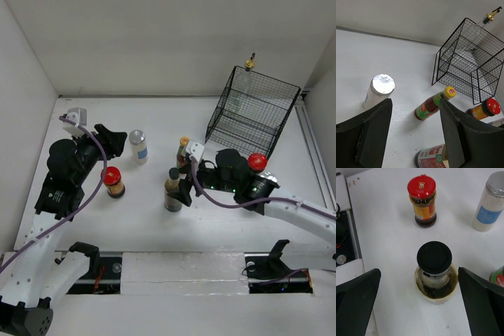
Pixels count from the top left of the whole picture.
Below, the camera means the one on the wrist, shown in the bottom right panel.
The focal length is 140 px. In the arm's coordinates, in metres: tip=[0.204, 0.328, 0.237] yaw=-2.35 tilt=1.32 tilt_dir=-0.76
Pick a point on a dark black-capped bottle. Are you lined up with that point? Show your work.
Dark black-capped bottle: pixel (434, 257)
Where the gripper would land if it went straight down: (418, 270)
Gap right in the picture ~ 0.017 m
Gap up in the picture ~ 0.001 m
Picture right, in the arm's axes = (cos(yaw), sin(yaw)) = (cos(-2.35), sin(-2.35)) = (-0.703, -0.711)
Picture up, in the arm's axes = (-sin(yaw), cos(yaw)) = (0.711, -0.703)
Move = gap right * picture right + gap up * picture up = 0.017 * (-0.703, -0.711) + 0.001 * (0.711, -0.703) = (-0.011, -0.013) m
Target = tip + move = (0.204, 0.328) + (-0.011, -0.013) = (0.193, 0.315) m
Length of the move = sqrt((-0.011)**2 + (-0.013)**2) = 0.017 m
Lined up (within 0.02 m)? 0.017 < 0.02, so yes
